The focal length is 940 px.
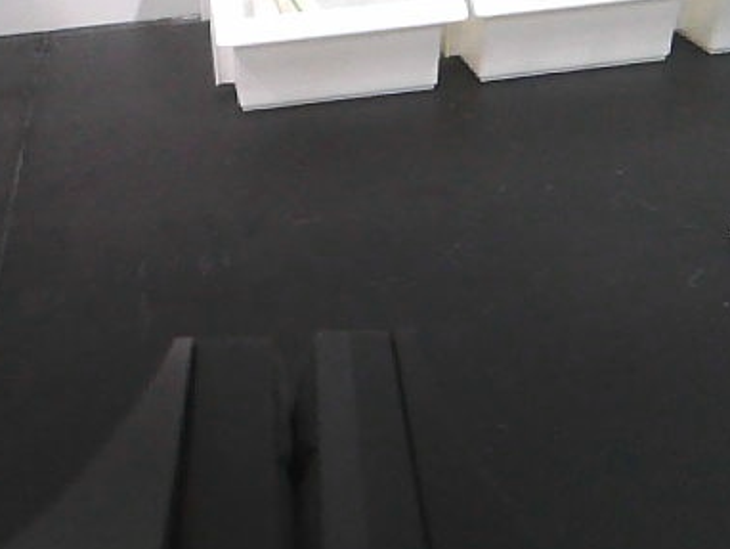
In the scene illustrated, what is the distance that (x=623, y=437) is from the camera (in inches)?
14.05

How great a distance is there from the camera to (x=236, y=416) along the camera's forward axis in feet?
0.33

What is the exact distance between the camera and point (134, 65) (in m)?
0.67

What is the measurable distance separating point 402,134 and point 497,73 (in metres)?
0.10

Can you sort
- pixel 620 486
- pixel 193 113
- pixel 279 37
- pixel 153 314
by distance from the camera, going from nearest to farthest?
pixel 620 486
pixel 153 314
pixel 279 37
pixel 193 113

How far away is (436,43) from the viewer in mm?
591

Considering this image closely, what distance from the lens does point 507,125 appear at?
569mm

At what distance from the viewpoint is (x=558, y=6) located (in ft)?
1.89

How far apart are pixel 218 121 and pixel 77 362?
0.23 m

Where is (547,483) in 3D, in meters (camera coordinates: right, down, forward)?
(0.061, 0.070, 0.339)

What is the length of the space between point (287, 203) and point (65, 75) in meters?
0.26

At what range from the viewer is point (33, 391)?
37.7 cm

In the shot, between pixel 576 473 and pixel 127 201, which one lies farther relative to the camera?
pixel 127 201

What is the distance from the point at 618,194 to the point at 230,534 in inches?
17.37

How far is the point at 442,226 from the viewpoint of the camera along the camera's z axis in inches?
18.70

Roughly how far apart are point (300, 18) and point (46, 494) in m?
0.32

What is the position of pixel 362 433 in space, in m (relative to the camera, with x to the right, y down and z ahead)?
(0.000, 0.016, 0.096)

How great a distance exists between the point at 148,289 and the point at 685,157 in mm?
299

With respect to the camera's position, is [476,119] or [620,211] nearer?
[620,211]

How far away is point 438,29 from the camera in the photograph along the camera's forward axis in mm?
583

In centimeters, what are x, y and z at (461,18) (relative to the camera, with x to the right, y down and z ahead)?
(5.9, -15.6, 56.7)

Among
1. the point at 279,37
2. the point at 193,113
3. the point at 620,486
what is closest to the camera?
the point at 620,486

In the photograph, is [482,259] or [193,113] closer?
[482,259]
